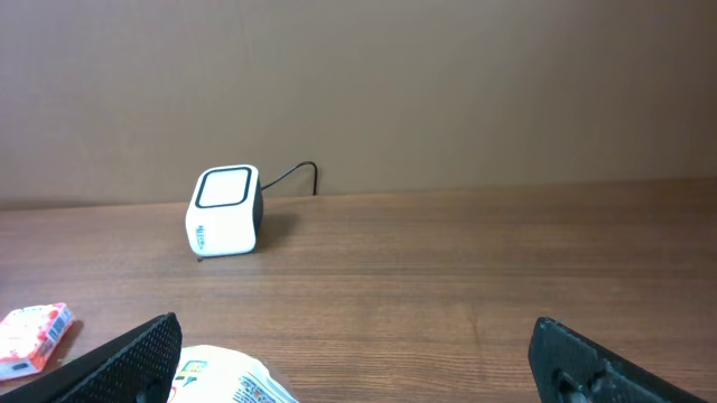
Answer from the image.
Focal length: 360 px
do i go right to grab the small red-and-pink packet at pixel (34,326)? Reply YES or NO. NO.
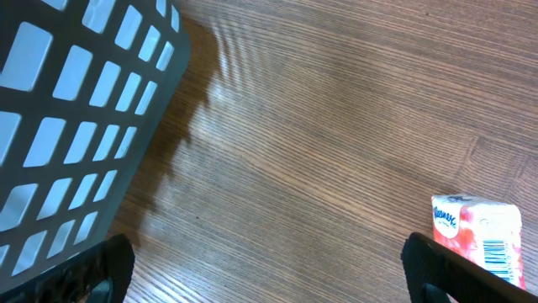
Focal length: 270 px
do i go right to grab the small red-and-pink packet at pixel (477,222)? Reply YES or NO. YES.
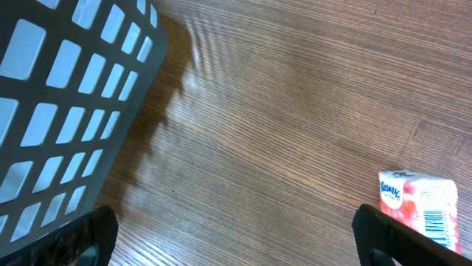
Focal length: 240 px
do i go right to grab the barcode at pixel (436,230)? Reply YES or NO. YES.
